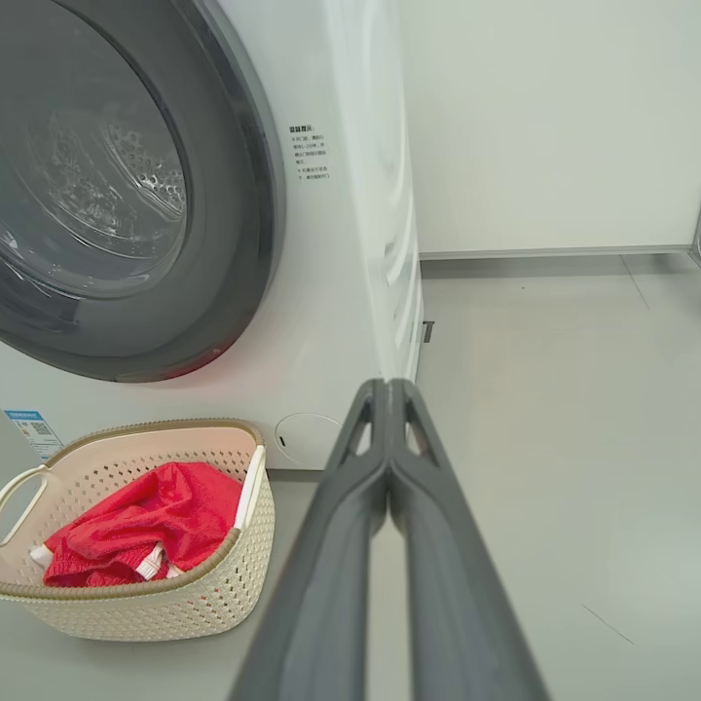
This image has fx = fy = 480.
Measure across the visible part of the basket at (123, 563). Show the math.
Actual size ≈ 22.7 cm
Endpoints: (118, 429), (126, 640)
Apparent size = √((126 − 118)² + (640 − 429)²) = 211 px
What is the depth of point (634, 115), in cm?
79.1
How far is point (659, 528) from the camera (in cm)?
49.0
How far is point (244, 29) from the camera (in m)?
0.331
